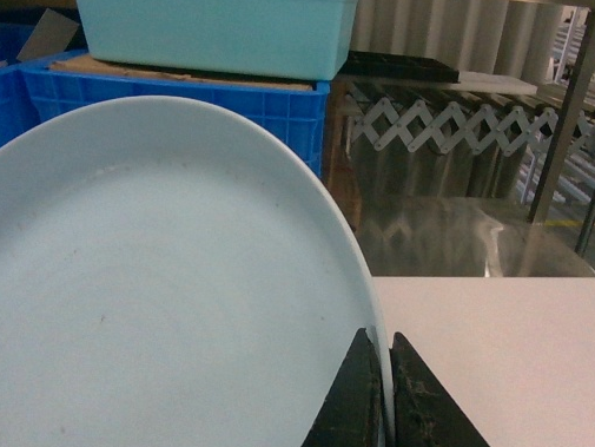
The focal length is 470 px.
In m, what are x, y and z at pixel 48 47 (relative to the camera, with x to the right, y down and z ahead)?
(-0.325, -0.230, 0.654)

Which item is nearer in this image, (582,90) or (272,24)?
(272,24)

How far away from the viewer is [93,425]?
0.129m

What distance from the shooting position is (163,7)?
0.554 metres

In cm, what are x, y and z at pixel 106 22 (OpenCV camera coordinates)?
(-22.1, -23.3, 57.4)

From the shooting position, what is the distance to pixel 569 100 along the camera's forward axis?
1.241 m

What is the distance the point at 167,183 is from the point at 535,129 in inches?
65.45

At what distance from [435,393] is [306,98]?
0.465 m

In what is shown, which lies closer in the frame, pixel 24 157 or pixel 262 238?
pixel 262 238

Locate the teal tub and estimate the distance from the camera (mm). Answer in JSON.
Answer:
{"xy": [211, 17], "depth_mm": 551}

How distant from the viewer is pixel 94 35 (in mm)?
583

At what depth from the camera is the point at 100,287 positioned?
14.5 centimetres

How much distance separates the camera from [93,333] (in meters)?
0.141

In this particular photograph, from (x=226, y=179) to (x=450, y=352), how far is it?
39.4 cm

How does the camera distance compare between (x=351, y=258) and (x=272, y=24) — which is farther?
(x=272, y=24)

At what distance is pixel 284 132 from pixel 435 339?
27.5 centimetres

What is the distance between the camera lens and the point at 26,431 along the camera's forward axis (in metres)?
0.134

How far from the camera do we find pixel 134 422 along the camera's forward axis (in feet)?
0.411
